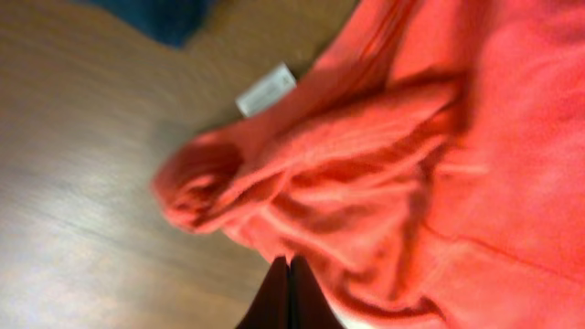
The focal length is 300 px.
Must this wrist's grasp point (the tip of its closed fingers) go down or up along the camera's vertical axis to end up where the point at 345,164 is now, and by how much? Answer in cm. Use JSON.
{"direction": "up", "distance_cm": 3.4}

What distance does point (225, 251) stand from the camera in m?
0.20

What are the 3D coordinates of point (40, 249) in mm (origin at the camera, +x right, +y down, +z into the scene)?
(-186, 62, 216)

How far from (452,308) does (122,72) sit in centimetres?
24.6

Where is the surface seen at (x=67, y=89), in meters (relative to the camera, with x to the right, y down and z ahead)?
(-0.129, -0.043, 0.167)

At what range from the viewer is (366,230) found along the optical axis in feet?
0.57

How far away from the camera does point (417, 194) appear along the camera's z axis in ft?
0.55

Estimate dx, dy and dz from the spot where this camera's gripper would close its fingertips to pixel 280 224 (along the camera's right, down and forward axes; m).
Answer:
(-0.007, 0.001, 0.077)

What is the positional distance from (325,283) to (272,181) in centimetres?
7.7

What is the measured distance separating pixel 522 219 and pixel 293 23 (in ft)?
0.56

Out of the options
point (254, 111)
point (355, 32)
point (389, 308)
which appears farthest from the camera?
point (389, 308)

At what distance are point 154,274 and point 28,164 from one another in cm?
10.9

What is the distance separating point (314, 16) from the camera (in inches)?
5.63

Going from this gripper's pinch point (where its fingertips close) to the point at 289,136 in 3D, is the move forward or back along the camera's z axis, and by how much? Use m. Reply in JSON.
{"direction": "forward", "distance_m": 0.056}

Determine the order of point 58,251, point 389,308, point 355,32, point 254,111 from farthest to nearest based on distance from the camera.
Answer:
point 58,251 → point 389,308 → point 254,111 → point 355,32

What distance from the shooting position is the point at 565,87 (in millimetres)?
144

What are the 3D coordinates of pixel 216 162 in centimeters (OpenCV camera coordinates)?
(-4.4, -0.2, 16.8)

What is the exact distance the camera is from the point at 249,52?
0.498 ft

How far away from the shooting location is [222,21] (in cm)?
14.7

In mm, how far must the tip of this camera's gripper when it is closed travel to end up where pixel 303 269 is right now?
16

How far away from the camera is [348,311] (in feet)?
0.62

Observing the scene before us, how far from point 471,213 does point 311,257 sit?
9.7cm

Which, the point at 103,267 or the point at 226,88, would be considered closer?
the point at 226,88

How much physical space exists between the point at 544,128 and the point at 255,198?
0.15 m

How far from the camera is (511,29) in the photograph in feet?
0.45

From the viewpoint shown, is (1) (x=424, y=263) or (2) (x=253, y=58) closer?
(2) (x=253, y=58)

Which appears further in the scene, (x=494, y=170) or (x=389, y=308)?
(x=389, y=308)
